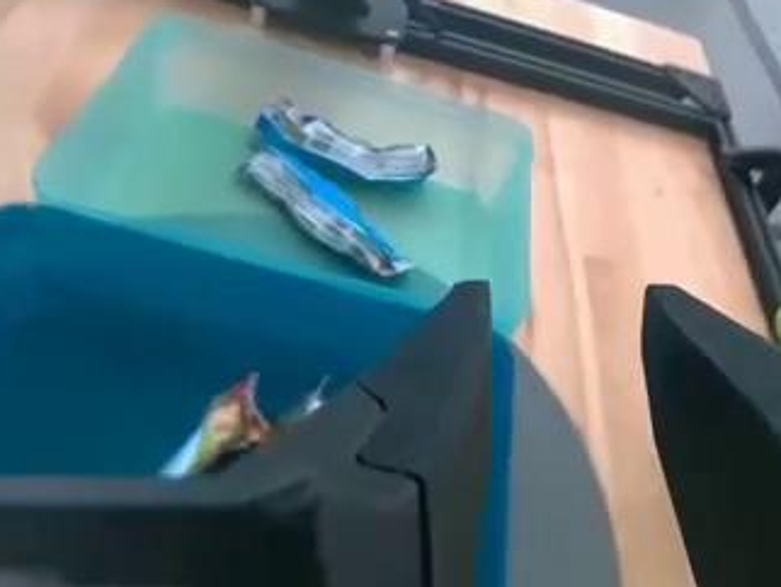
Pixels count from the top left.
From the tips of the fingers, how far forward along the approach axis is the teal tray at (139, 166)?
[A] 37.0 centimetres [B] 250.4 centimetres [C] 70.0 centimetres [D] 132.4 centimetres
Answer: A
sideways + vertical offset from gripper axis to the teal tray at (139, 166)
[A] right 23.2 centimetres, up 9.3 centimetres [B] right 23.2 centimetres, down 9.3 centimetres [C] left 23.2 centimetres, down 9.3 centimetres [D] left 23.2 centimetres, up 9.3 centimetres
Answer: C
